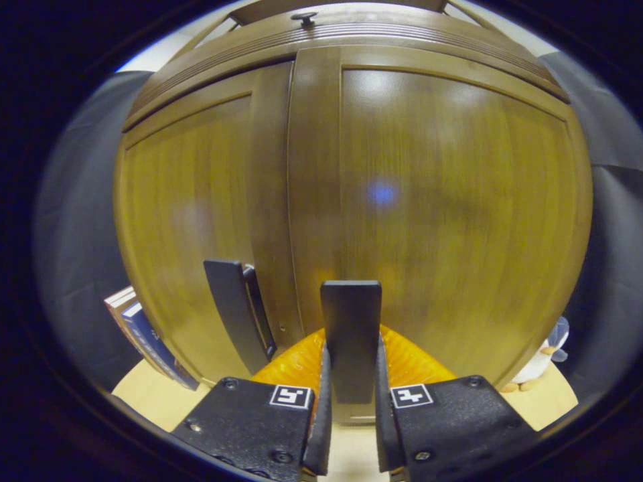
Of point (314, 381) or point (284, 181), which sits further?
point (284, 181)

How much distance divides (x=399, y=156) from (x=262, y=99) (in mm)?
108

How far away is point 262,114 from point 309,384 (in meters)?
0.18

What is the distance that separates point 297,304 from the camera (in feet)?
0.52

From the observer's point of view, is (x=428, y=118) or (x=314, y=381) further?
(x=428, y=118)

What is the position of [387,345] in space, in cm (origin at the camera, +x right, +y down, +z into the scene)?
(3.7, 7.1, 10.9)

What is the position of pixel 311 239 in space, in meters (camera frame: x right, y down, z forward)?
(-0.006, -0.001, 0.142)

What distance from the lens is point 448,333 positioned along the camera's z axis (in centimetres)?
14.3

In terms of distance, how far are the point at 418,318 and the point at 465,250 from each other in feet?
0.23

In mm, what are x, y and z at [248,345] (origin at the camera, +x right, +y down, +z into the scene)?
(-60, 91, 143)

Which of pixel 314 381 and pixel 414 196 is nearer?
pixel 314 381

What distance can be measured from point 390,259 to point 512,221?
0.323 ft

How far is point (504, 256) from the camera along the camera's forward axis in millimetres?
116

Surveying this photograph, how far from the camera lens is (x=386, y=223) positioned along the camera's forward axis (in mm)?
130

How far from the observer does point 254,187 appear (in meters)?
0.14

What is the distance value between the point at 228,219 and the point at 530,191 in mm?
232

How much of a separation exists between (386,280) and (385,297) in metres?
0.01

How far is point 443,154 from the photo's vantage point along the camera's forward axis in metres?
0.11

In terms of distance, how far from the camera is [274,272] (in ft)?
0.50

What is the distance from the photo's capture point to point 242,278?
0.13 m

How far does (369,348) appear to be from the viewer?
11.4 centimetres
